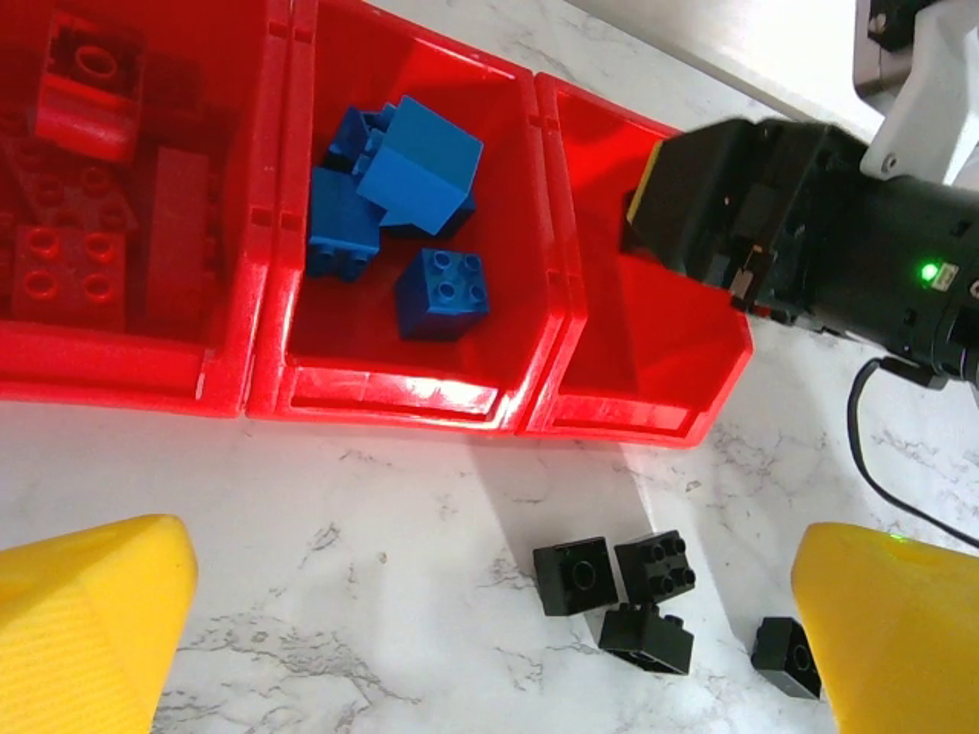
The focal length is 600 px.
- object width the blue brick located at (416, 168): 4.3 cm
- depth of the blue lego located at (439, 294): 27.1 cm
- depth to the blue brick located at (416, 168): 23.3 cm
